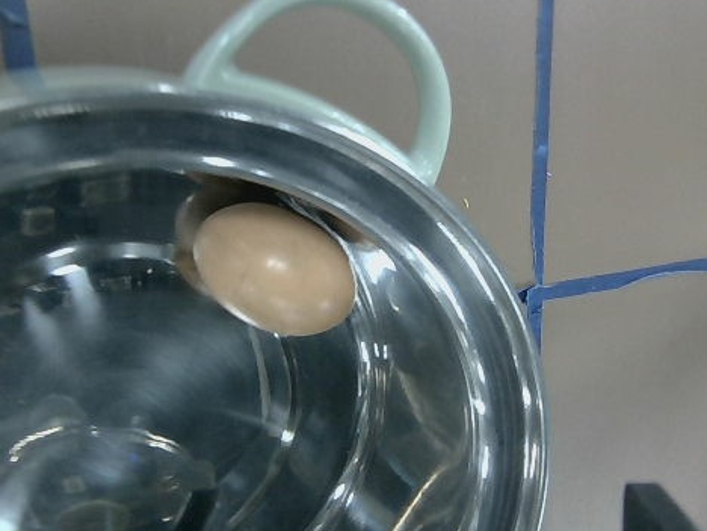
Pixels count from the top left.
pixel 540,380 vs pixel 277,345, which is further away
Pixel 277,345.
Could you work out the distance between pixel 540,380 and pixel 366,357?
7.6 cm.
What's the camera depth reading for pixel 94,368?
27.3 cm.
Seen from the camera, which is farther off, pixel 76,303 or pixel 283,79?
Pixel 283,79.
